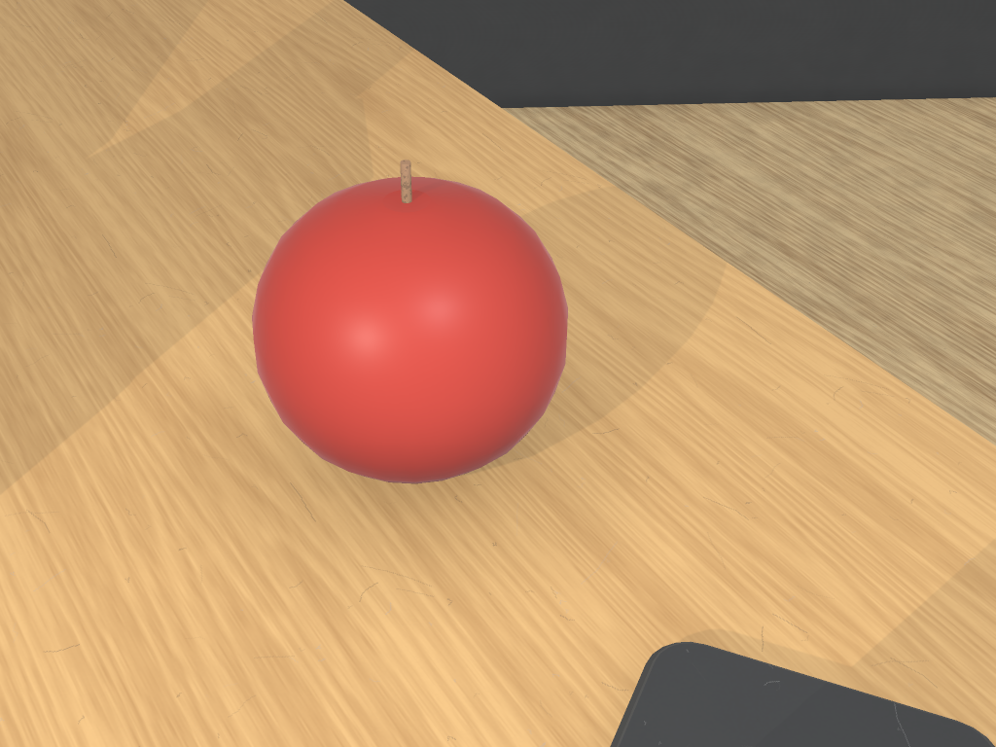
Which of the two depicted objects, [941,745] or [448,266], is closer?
[941,745]

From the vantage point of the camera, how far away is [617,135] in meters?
2.64

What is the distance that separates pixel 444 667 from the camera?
0.965 ft

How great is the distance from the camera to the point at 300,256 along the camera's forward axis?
0.31 m

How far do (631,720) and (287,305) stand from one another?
122 millimetres

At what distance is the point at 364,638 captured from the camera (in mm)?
301

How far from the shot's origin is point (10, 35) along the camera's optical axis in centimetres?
59.0

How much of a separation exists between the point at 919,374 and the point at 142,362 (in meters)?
1.76

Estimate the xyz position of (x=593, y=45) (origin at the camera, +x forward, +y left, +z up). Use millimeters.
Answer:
(2671, -193, 662)

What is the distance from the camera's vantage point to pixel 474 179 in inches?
18.99

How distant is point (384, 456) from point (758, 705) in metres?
0.10

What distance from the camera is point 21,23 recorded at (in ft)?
1.97

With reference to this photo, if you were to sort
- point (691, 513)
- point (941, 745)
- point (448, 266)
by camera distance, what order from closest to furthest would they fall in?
point (941, 745)
point (448, 266)
point (691, 513)

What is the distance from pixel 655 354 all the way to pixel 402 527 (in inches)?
4.09

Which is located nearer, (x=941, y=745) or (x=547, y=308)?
(x=941, y=745)

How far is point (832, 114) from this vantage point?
2726 mm

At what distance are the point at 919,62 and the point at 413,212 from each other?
2659 mm

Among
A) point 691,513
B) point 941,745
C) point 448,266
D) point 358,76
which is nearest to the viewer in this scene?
point 941,745

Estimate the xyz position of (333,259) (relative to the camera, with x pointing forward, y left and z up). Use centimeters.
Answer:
(30.5, 3.8, 2.6)

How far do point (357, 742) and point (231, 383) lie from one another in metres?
0.14

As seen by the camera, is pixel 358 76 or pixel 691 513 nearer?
pixel 691 513

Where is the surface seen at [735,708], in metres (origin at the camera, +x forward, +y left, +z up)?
(0.275, -0.049, -0.070)

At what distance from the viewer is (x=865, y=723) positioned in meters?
0.27
